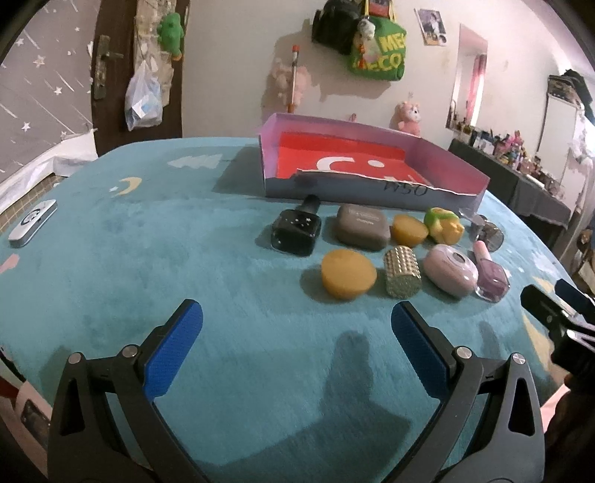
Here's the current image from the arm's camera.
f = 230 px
Quick check: how far is point (228, 282) from point (360, 267)?
A. 2.8 cm B. 8.7 cm C. 4.9 cm D. 1.6 cm
B. 8.7 cm
Does the camera see point (444, 357) at a greater distance than point (299, 147)?
A. No B. Yes
A. No
How far is point (440, 300) from me, looking through this camera?
A. 24.0 cm B. 40.0 cm C. 66.5 cm D. 14.4 cm
D. 14.4 cm
Of point (162, 152) and point (360, 267), is the latter farther from the camera?
A. No B. Yes
A. No
How far back from the lens is point (196, 309)?
A. 39.7 cm B. 20.2 cm C. 5.2 cm D. 10.3 cm
D. 10.3 cm
